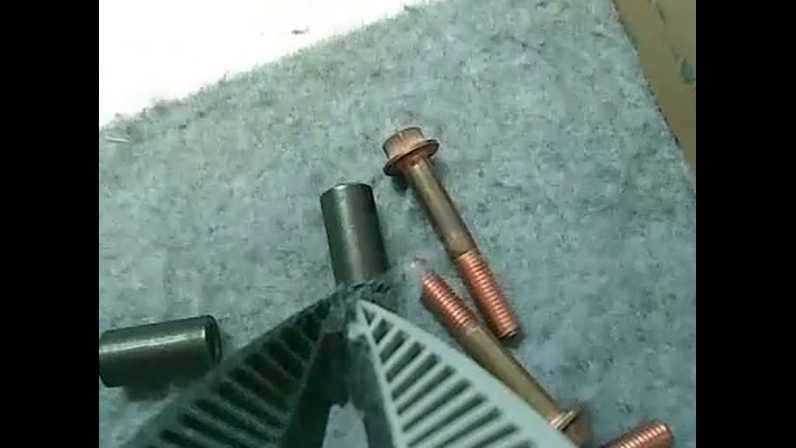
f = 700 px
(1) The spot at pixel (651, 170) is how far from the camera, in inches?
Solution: Looks like 9.5 in.
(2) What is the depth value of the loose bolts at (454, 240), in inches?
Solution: Roughly 8.9 in.
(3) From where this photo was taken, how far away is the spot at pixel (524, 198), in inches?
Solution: Close to 9.4 in.
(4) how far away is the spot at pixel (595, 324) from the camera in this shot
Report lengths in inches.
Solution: It's roughly 8.9 in from the lens.
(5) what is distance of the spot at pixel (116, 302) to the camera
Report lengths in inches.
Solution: Roughly 9.0 in from the viewpoint.
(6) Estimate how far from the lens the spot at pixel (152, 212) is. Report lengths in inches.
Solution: Depth: 9.4 in.
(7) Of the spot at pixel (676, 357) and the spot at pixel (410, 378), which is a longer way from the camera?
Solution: That's the spot at pixel (676, 357).
